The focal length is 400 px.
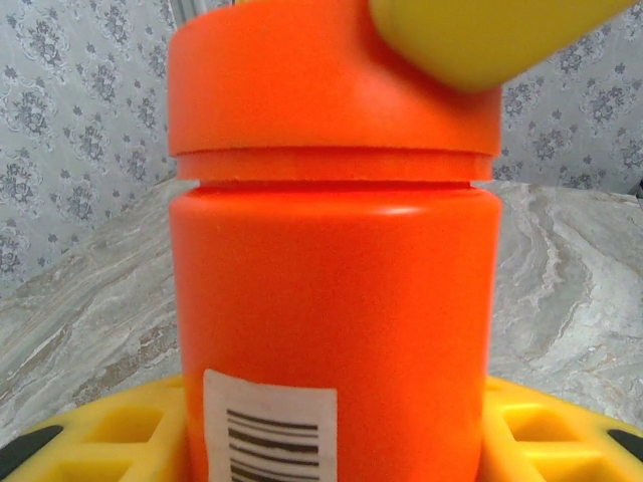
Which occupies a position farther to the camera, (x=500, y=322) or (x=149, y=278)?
(x=149, y=278)

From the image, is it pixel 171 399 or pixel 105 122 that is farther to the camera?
pixel 105 122

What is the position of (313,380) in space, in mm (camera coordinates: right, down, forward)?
(-1, 16, 47)

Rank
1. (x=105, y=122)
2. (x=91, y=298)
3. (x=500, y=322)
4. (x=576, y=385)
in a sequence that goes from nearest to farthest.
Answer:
(x=576, y=385) → (x=500, y=322) → (x=91, y=298) → (x=105, y=122)

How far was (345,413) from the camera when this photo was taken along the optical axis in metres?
0.048

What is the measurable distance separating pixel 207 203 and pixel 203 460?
39 mm

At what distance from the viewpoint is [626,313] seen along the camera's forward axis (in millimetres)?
377

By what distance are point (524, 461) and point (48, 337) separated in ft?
1.560

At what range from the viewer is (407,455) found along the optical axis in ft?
0.166

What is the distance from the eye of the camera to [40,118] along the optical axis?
483 mm

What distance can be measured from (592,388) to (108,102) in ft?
2.203

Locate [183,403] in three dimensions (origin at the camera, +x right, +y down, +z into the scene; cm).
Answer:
(-2.5, 2.9, 6.9)

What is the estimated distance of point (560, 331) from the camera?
14.42 inches

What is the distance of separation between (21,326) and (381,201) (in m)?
0.509

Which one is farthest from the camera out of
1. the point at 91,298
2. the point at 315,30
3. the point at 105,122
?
the point at 105,122

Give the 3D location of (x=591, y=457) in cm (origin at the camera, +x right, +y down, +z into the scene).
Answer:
(3.7, 3.0, 5.5)

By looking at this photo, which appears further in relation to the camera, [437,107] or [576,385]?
[576,385]

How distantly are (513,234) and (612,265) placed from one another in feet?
0.348

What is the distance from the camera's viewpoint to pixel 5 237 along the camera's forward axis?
1.529 ft

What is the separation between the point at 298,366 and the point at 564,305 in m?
0.424

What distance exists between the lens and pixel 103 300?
17.38 inches

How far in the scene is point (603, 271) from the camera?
0.424 m

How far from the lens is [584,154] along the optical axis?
58.6 centimetres
